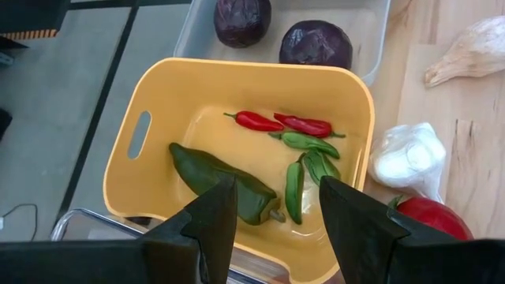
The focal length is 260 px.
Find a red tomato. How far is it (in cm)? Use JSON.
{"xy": [430, 217], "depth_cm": 15.6}
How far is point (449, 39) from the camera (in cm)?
23.2
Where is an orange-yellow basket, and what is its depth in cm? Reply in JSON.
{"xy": [155, 99], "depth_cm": 24.9}
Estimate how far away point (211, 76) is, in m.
0.235
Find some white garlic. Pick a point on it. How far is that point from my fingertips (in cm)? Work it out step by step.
Where the fingertips would meet: at (278, 189), depth ≈ 11.0 cm
White garlic: at (410, 158), depth ≈ 17.1 cm
Forward = object depth - fingertip depth = 17.1 - 11.0 = 6.1 cm
Right of the fingertips ≈ 9.5 cm
Down from the fingertips ≈ -1.0 cm
Straight-line distance = √(forward² + right² + down²) = √(6.1² + 9.5² + (-1.0)²) = 11.3 cm
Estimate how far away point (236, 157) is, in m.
0.270
